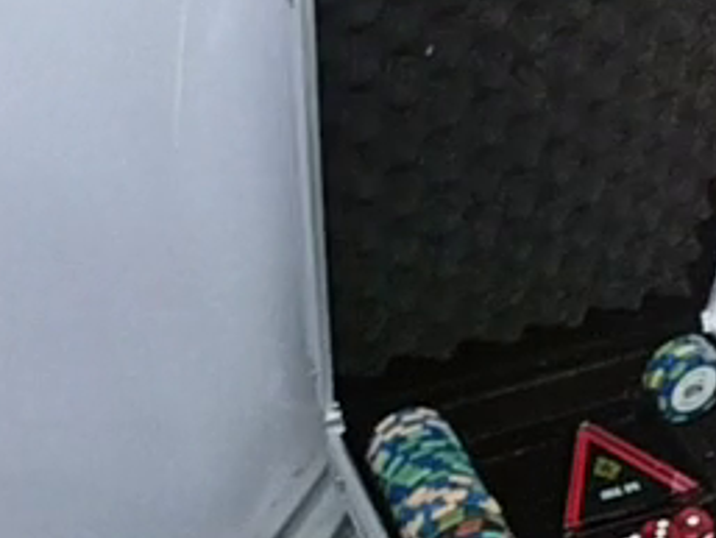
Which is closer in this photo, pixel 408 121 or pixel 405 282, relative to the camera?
pixel 408 121

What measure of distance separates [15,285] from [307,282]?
0.416ft

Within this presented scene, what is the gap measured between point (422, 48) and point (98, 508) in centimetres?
20.2

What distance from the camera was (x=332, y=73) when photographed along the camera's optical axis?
1.020ft

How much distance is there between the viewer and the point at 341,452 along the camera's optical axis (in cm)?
39.2

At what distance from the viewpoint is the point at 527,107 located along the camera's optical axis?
1.147 feet

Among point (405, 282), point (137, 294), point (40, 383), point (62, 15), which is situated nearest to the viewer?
point (62, 15)

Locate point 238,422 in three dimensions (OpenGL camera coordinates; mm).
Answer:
(-54, -68, -411)

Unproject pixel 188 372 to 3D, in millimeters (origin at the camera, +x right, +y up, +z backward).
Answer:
(-68, -41, -368)

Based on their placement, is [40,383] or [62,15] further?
[40,383]

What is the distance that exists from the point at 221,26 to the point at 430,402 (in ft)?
0.609

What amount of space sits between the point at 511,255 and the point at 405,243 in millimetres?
54

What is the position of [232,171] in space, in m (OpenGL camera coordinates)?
(-0.049, 0.038, -0.366)

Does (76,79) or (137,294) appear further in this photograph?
(137,294)

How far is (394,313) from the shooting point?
1.287 feet

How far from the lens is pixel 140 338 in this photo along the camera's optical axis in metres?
0.334

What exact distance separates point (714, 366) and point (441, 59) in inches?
8.14

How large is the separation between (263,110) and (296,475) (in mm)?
192

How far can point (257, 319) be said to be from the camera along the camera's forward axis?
1.344 ft

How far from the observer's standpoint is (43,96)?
0.265 metres

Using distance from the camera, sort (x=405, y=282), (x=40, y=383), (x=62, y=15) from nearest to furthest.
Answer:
(x=62, y=15), (x=40, y=383), (x=405, y=282)

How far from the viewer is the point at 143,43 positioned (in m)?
0.300

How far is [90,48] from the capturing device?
0.913 feet
